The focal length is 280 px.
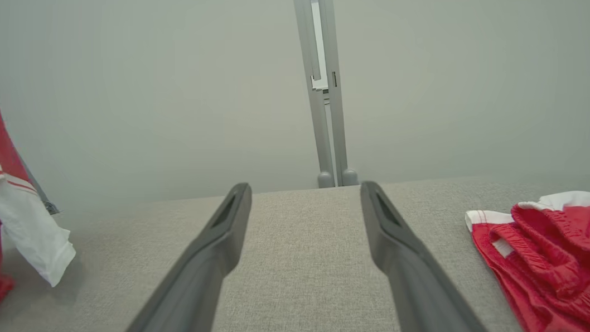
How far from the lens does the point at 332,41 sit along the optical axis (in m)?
0.63

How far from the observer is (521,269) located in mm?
234

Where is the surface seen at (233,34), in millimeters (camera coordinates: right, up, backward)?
(-144, 307, -642)

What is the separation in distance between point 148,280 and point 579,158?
915 mm

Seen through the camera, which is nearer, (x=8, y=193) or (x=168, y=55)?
(x=8, y=193)

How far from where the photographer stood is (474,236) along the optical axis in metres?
0.28

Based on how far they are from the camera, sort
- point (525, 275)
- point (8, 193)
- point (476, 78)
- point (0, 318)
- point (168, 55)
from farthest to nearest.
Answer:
point (168, 55)
point (476, 78)
point (0, 318)
point (8, 193)
point (525, 275)

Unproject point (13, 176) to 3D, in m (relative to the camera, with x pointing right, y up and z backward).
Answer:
(-0.282, -0.010, -0.264)

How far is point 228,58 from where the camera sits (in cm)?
66.7

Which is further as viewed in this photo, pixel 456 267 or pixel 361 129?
pixel 361 129

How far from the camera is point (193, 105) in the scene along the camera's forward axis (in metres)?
0.73

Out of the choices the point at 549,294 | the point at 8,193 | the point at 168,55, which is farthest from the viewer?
the point at 168,55

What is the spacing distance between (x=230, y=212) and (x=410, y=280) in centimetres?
5.7

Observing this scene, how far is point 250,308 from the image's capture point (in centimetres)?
25.6

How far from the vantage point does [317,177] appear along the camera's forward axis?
77.6cm

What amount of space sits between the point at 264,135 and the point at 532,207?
58.9cm

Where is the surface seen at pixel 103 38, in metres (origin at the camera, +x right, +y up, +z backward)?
(-0.482, 0.320, -0.679)

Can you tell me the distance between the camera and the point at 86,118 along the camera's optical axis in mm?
783

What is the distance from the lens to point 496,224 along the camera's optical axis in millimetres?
284

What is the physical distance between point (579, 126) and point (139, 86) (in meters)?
1.07

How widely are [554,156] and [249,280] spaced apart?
2.519 feet

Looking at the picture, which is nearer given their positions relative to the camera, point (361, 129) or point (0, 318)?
point (0, 318)

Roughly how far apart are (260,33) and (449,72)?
434 mm
